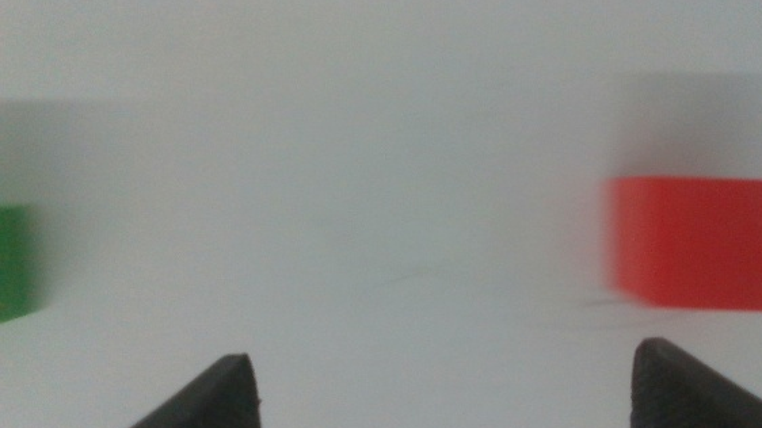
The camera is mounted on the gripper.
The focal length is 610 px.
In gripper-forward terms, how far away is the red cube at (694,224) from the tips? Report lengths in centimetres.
About 9.2 centimetres
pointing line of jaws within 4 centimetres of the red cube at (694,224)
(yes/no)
No
